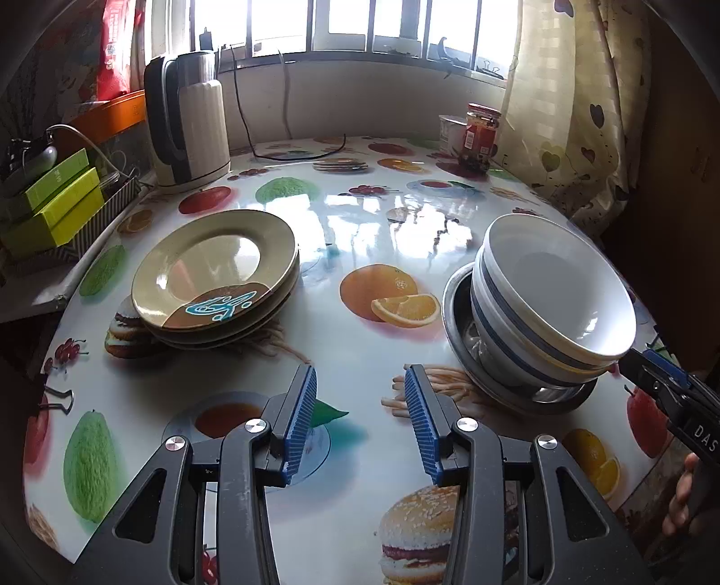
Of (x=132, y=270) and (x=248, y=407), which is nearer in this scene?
(x=248, y=407)

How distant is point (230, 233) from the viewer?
0.779ft

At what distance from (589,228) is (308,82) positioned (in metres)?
0.768

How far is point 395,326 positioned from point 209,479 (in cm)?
16.4

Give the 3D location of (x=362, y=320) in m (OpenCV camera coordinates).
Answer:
(0.004, 0.013, 0.207)

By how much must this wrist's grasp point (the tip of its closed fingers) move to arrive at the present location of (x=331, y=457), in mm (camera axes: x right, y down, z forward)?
(-15, 53, 8)

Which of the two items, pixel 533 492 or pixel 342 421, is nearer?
pixel 533 492

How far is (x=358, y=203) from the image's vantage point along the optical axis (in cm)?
33.2

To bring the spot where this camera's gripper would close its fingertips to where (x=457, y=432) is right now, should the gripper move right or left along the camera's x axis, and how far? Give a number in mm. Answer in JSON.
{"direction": "right", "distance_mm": 30}

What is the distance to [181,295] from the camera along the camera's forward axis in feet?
0.603

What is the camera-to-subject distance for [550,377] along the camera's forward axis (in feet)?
0.349

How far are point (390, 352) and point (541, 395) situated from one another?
10.6 cm

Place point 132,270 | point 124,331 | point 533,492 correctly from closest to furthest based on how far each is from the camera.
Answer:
1. point 533,492
2. point 124,331
3. point 132,270

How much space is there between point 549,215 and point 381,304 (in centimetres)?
37.0

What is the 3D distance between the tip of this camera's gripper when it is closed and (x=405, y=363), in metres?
0.062

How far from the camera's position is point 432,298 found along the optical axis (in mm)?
226

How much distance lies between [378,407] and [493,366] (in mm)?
73

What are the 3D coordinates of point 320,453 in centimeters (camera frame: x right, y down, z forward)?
(-2.2, 8.6, 14.0)

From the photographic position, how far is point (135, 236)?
0.278m

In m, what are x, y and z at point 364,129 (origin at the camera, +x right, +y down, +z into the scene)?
(0.016, -0.431, 0.597)

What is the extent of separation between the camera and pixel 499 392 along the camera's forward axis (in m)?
0.128

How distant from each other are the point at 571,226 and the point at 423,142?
41.8 cm

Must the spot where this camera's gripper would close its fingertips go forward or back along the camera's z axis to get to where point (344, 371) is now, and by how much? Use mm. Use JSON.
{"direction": "forward", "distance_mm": 47}

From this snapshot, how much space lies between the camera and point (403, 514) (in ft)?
0.382

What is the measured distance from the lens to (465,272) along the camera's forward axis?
7.58 inches

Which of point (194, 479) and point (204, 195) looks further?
point (204, 195)

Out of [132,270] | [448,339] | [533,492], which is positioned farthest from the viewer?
[132,270]
